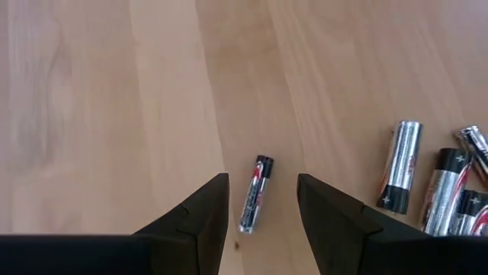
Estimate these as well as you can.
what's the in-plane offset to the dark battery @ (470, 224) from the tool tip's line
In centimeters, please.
9.9cm to the right / 2.5cm down
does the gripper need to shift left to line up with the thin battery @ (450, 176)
no
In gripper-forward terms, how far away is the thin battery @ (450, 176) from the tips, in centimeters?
1.4cm
